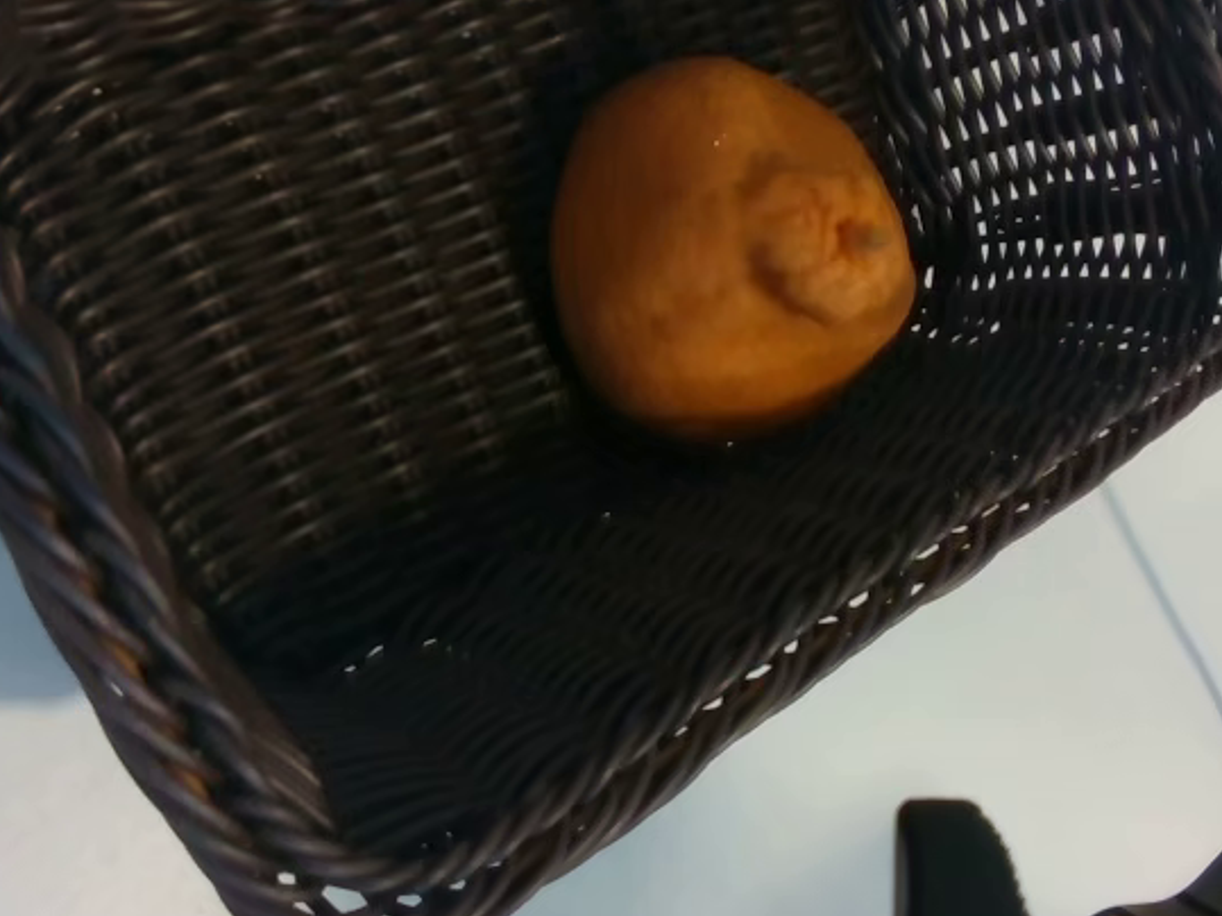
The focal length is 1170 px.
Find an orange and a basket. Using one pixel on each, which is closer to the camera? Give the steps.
Orange: pixel (724, 243), depth ≈ 25.4 cm
Basket: pixel (66, 538), depth ≈ 15.9 cm
Compare the depths: 15.9 < 25.4
Closer: basket
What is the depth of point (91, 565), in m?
0.16
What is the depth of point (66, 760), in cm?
22.6
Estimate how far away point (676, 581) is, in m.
0.24
